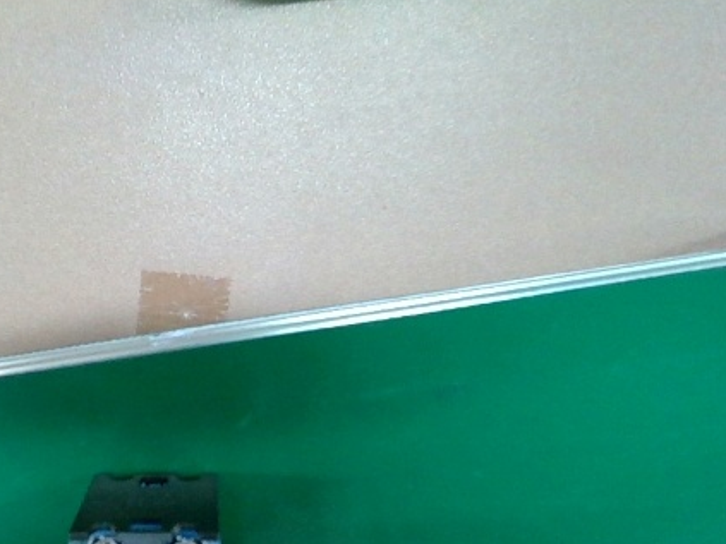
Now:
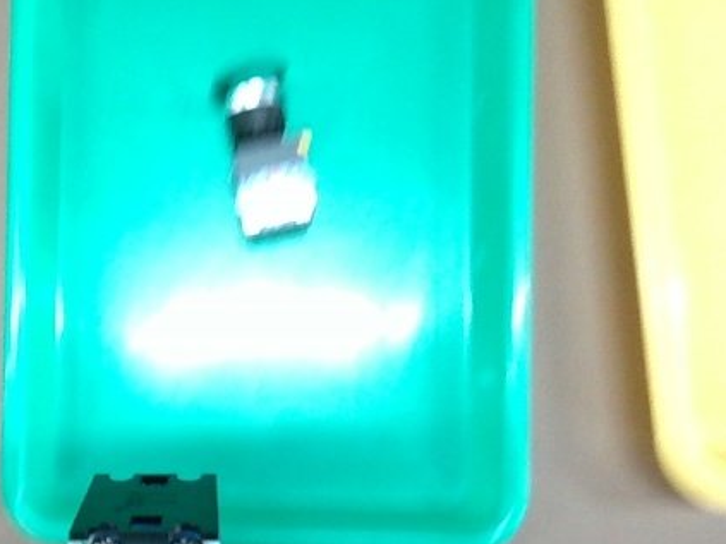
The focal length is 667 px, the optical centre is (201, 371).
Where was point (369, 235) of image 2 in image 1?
out of view
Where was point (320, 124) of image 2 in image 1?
out of view
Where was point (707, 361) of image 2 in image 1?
out of view
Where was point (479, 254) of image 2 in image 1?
out of view
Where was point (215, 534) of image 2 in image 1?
moved
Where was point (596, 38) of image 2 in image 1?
out of view
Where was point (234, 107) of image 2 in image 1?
out of view
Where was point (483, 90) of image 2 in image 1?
out of view
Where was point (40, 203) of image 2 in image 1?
out of view
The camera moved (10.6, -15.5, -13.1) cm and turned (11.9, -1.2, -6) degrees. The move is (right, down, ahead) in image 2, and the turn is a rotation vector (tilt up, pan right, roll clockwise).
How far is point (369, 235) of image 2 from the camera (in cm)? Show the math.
Match in image 1: out of view, so can't triangulate
Depth by eye ~ 34.1 cm
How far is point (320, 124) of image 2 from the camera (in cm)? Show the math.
Match in image 1: out of view, so can't triangulate
Depth by eye ~ 34.4 cm
